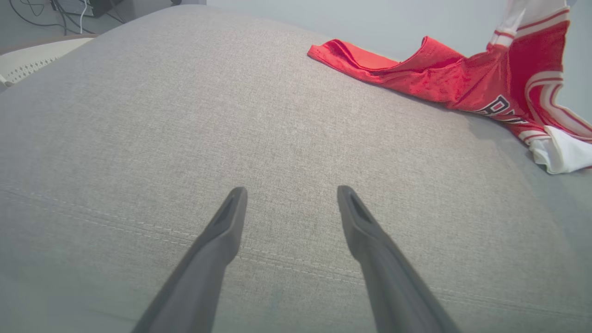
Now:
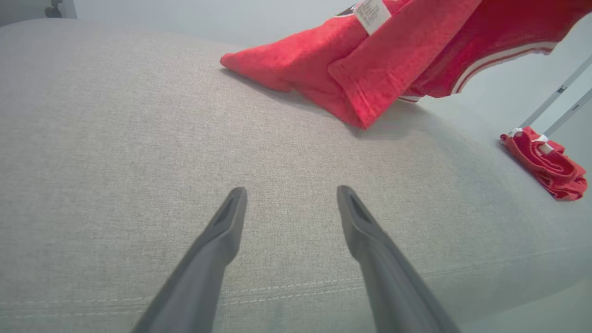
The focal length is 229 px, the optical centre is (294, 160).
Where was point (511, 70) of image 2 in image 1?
out of view
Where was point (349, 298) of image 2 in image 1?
[467, 311]
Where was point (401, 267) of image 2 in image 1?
on the gripper
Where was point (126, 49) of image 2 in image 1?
[269, 41]
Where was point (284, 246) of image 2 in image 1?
[414, 247]
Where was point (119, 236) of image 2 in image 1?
[285, 203]
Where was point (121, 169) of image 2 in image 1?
[284, 147]
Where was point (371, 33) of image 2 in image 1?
moved
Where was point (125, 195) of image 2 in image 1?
[288, 170]
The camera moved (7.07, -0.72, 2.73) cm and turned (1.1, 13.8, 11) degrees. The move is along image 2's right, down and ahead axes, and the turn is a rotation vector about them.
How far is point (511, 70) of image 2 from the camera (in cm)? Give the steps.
In image 1: out of view, so can't triangulate
Depth by eye ≈ 87.4 cm
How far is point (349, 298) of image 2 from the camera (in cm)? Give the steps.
In image 1: (467, 311)
Lens distortion: too large to triangulate
Depth by eye ≈ 17.6 cm
